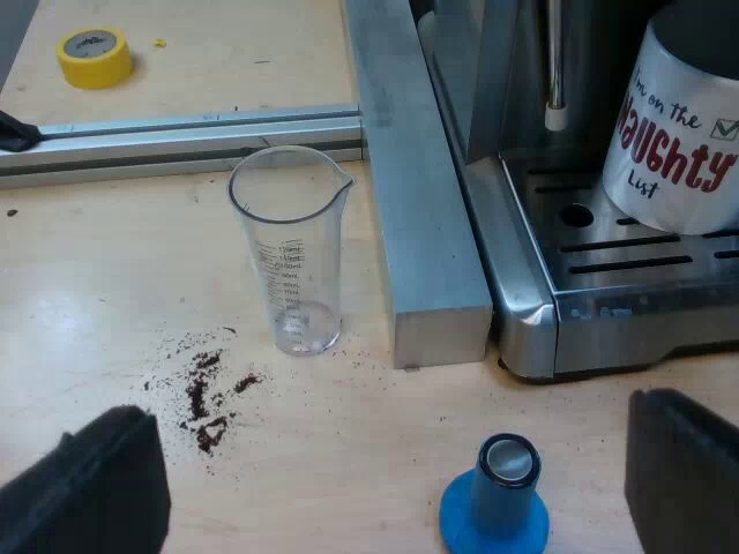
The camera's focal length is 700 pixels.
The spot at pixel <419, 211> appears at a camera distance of 16 inches.
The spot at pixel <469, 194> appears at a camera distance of 16 inches.
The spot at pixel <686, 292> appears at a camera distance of 14 inches.
